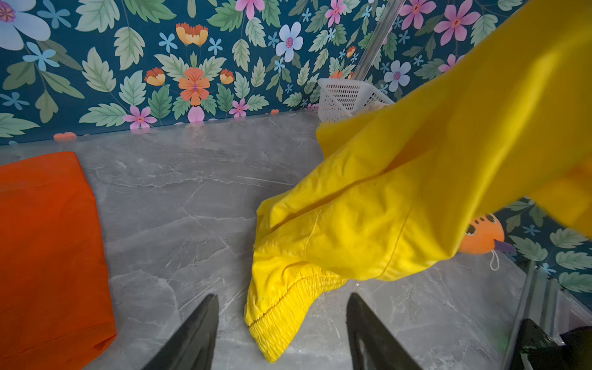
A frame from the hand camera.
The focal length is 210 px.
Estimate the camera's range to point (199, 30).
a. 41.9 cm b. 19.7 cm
a.
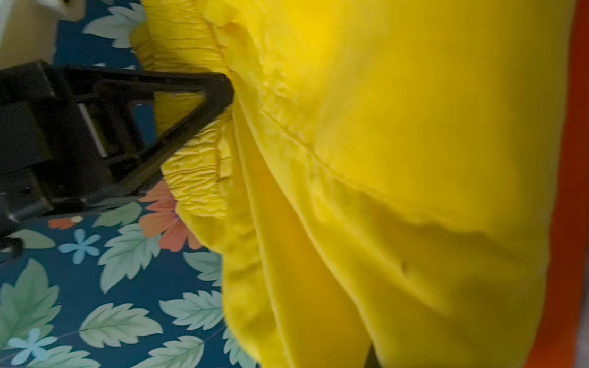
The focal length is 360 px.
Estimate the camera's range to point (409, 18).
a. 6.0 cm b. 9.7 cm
a.
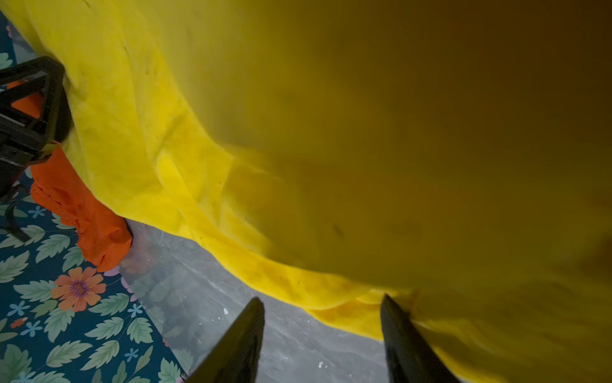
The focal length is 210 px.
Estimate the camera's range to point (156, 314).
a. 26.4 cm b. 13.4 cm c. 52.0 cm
c.
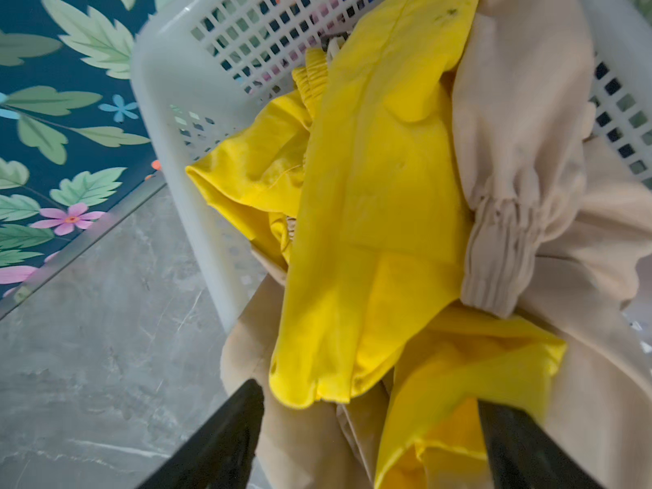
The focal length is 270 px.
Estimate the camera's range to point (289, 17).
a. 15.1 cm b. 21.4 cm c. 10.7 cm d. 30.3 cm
b.
